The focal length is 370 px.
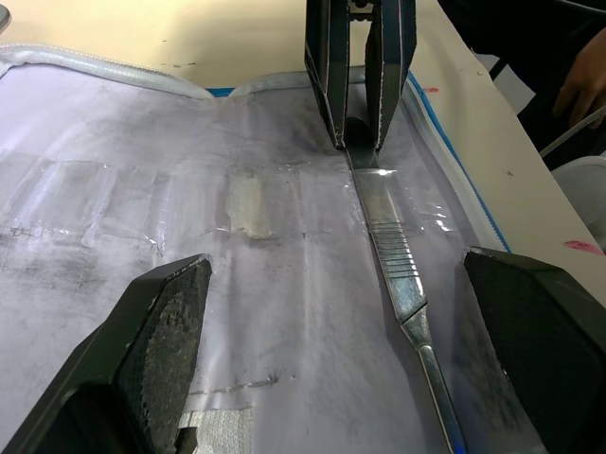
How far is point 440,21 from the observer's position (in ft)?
0.746

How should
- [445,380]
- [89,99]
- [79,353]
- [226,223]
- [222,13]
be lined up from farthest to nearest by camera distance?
[222,13]
[89,99]
[226,223]
[445,380]
[79,353]

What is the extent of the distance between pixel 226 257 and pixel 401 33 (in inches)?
3.78

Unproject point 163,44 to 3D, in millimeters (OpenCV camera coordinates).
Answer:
(-80, -102, 210)

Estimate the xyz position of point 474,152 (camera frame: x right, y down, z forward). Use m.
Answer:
(0.064, -0.027, 0.140)

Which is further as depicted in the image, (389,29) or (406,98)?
(406,98)

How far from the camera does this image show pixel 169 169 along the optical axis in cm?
12.8

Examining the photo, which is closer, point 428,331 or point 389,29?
point 428,331

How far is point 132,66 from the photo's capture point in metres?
0.167

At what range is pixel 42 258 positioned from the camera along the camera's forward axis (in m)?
0.101

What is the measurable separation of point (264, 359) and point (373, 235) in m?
0.047

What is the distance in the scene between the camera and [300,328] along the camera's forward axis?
9.2 centimetres

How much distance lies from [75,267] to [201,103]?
0.088 m

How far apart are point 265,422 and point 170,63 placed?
182mm

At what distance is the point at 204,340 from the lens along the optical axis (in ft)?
0.298

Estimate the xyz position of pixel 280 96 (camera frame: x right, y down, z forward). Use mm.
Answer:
(-10, -55, 162)

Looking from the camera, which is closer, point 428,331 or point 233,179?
point 428,331

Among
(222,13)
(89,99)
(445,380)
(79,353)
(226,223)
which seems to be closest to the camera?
(79,353)

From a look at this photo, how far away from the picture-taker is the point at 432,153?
0.439ft

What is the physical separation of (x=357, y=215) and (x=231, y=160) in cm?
5.0

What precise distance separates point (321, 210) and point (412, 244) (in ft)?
0.096

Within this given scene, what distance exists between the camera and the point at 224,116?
0.502 feet

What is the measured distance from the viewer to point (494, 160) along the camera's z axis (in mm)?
138
